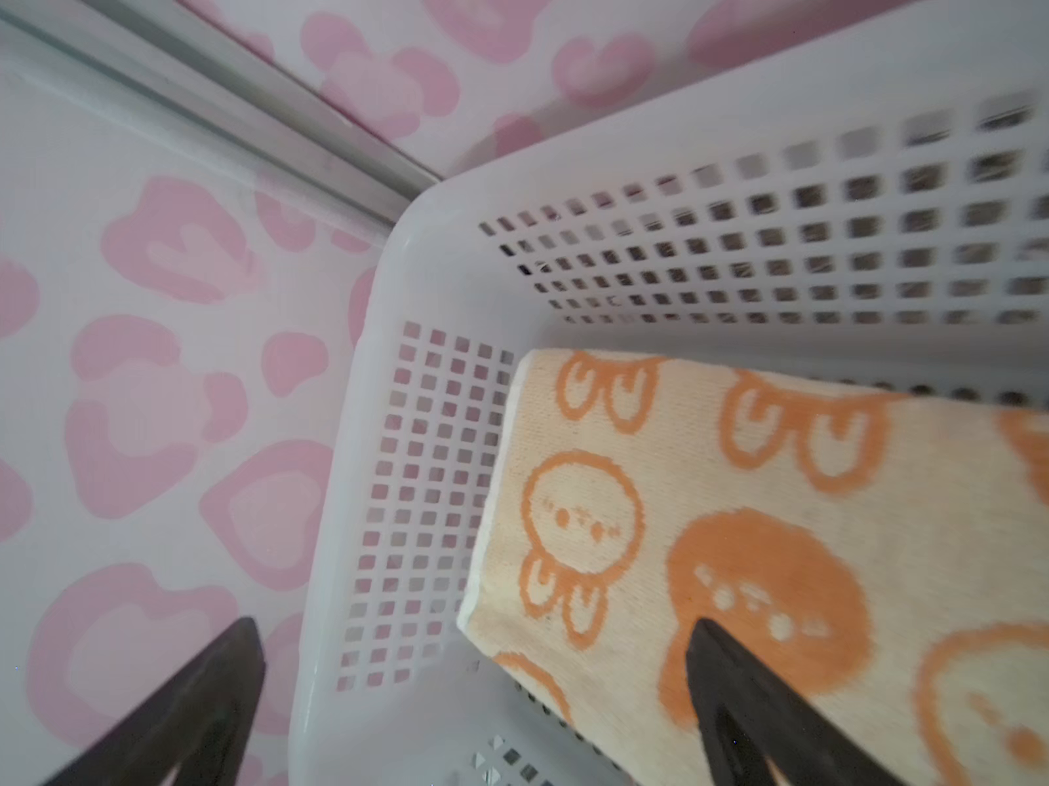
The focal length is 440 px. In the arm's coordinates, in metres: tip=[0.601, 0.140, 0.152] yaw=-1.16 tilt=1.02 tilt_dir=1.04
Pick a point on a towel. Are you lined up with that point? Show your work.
Towel: pixel (812, 544)
Going straight down, the gripper lands at: (636, 602)
Offset right in the image ≈ 0.054 m
Offset up in the image ≈ 0.018 m
Image right, in the arm's axes = (cos(yaw), sin(yaw)) = (cos(-1.16), sin(-1.16)) = (0.399, -0.917)
Image up, in the arm's axes = (-sin(yaw), cos(yaw)) = (0.917, 0.399)
Move = offset right × image right + offset up × image up = 0.054 × (0.399, -0.917) + 0.018 × (0.917, 0.399) = (0.038, -0.042) m
Target = tip + move = (0.601, 0.140) + (0.038, -0.042) = (0.639, 0.098) m
Length of the move = √(0.038² + (-0.042)²) = 0.057 m
Lined up (within 0.02 m)? 0.057 ≥ 0.02, so no
